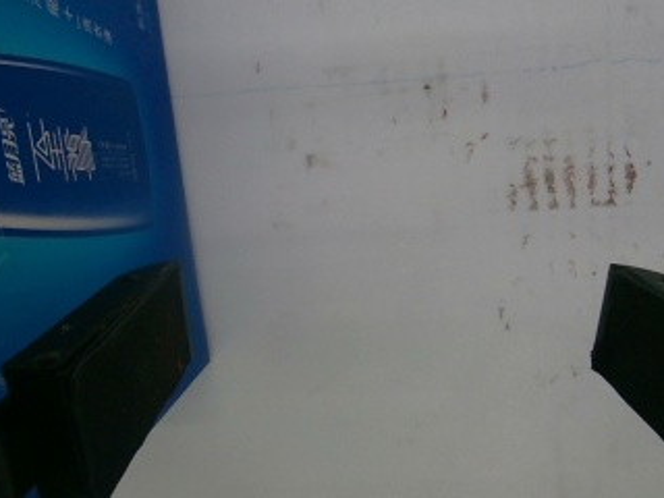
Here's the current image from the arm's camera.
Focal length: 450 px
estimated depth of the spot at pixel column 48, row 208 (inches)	5.8
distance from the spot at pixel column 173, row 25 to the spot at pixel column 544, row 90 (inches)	8.2
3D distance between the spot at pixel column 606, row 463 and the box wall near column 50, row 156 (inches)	13.5
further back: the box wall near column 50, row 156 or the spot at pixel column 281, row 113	spot at pixel column 281, row 113
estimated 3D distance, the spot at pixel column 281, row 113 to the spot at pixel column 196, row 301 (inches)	4.7
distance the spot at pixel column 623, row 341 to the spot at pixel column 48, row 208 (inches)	6.5
